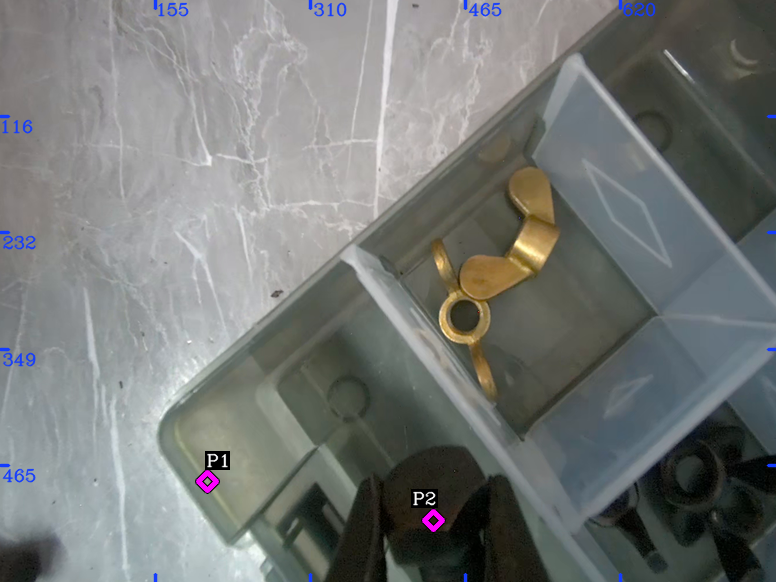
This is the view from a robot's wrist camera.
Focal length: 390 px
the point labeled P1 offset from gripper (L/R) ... Left 0.06 m.
